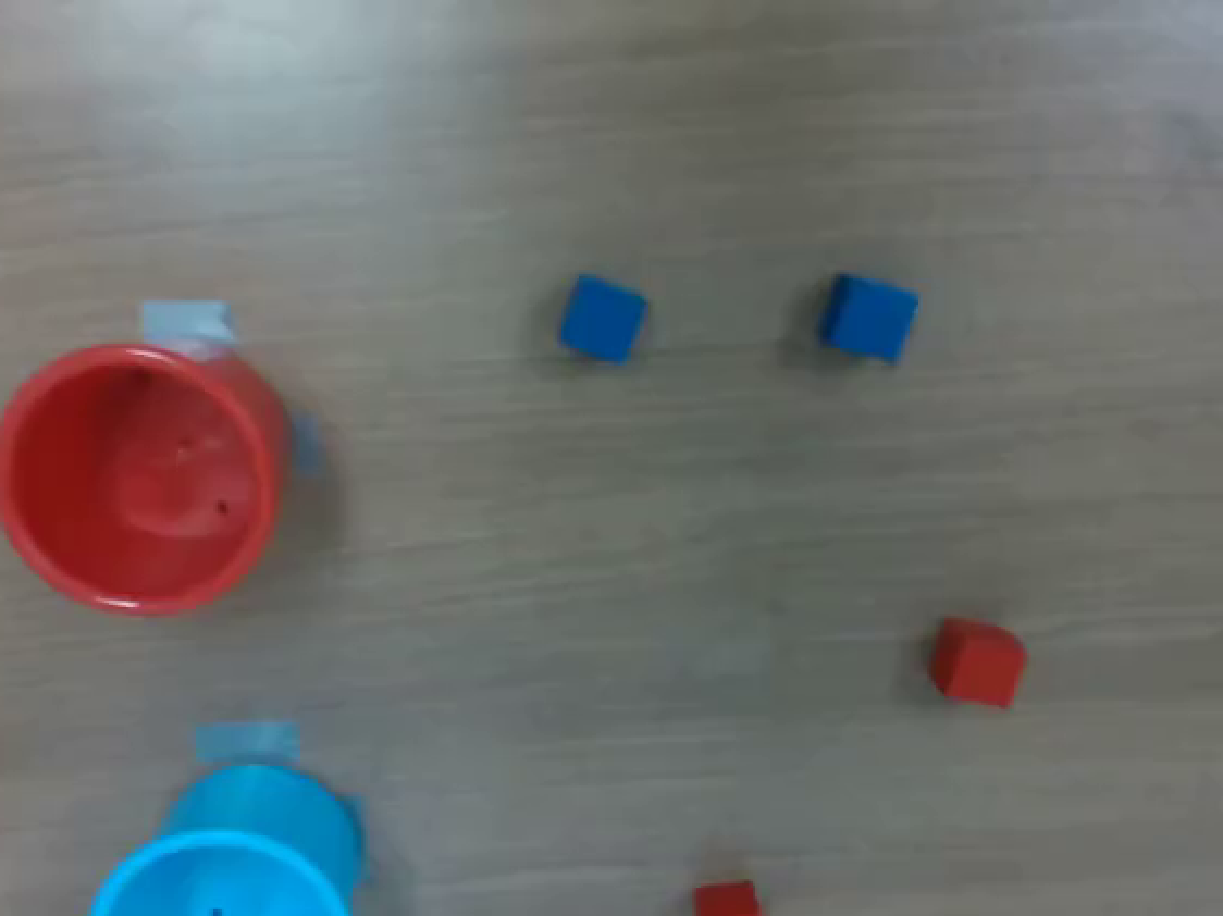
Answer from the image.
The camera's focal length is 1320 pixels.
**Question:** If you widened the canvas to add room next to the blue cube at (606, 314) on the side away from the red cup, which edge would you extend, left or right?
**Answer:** right

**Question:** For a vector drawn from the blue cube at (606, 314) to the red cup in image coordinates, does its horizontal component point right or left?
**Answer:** left

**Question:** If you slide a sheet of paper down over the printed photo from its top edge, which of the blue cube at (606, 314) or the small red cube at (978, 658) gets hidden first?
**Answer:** the blue cube

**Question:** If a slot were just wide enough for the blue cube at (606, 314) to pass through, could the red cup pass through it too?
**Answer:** no

